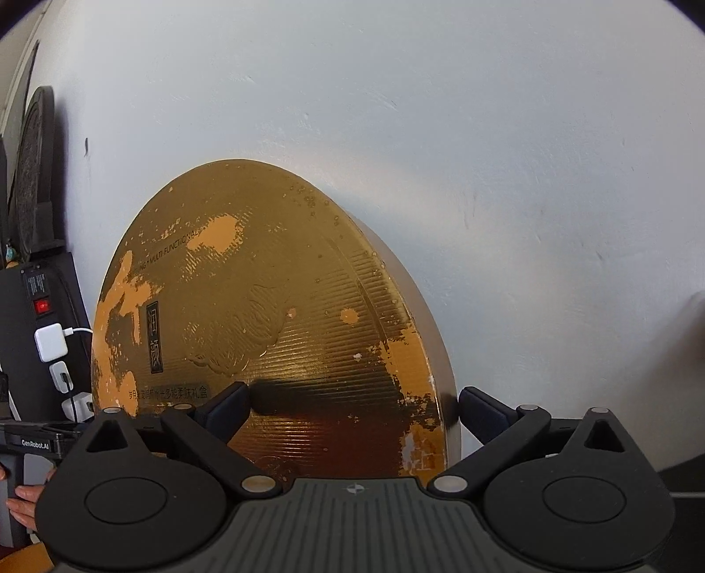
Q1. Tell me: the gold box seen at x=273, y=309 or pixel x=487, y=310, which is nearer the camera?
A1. gold box seen at x=273, y=309

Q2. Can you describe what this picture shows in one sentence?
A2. A worn, round gold box stands upright between the black jaws of a gripper against a pale surface, with white chargers, a dark round object and part of a person's hand at the left.

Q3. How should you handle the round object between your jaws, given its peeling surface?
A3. Grip its sides gently, without scraping.

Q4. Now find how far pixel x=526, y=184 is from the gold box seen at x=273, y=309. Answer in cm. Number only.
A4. 17.2

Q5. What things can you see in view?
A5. Round gold box, black gripper jaws, white chargers, red switch, dark round object, person's hand.

